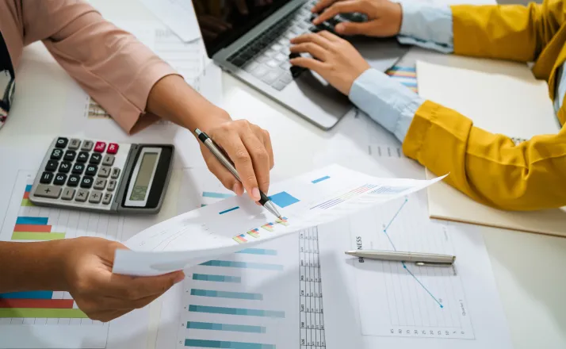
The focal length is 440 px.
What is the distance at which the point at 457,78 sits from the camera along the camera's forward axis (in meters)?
0.87

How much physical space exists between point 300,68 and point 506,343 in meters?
0.56

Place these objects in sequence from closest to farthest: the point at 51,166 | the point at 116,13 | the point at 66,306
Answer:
1. the point at 66,306
2. the point at 51,166
3. the point at 116,13

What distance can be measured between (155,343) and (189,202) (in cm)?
20

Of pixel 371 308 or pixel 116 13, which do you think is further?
pixel 116 13

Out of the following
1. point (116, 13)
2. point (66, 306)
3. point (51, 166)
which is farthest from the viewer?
point (116, 13)

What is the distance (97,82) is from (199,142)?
247 millimetres

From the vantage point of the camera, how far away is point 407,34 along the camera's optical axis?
928 millimetres

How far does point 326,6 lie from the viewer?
939 mm

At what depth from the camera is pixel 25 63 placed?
80cm

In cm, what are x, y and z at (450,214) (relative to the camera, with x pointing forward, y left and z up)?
(67, -26, -6)

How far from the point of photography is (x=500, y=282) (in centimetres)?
61

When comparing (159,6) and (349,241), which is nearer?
(349,241)

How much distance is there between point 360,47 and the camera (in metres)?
0.92

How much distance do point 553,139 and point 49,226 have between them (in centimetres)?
74

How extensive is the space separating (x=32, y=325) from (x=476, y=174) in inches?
25.7

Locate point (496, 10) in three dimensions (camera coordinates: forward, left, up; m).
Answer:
(0.91, -0.45, 0.34)

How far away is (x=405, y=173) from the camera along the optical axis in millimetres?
730

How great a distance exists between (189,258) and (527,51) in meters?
0.83

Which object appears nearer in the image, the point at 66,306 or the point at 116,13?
the point at 66,306

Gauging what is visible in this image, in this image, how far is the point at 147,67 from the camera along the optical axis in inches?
28.9

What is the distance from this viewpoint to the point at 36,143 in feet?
2.25

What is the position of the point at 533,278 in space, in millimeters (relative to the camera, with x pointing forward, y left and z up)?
(618, -355, -148)
